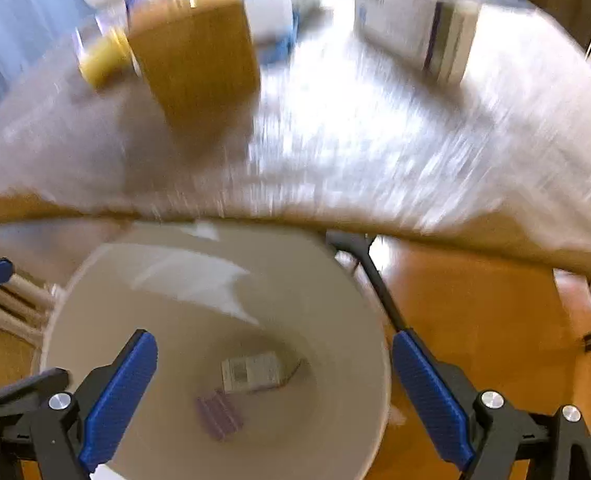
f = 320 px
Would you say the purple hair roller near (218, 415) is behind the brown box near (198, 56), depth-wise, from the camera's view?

Yes.

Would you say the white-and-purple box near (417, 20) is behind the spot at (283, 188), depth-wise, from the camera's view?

Yes.

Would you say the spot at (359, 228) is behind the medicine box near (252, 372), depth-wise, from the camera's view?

No.

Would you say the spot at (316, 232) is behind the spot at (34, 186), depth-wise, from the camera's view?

No.

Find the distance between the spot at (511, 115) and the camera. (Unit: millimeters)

137

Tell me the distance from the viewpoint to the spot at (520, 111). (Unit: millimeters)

139

